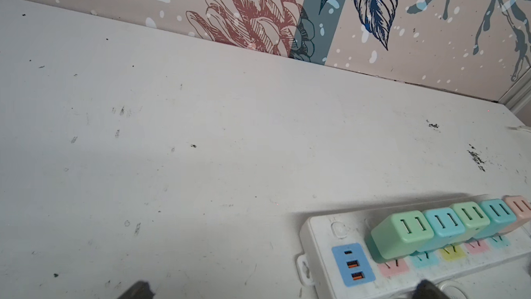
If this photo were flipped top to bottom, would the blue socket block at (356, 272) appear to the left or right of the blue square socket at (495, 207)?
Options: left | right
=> left
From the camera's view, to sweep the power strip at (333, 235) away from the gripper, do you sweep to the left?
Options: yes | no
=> no
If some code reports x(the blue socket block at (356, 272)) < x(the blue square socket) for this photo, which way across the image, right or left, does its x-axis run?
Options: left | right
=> right
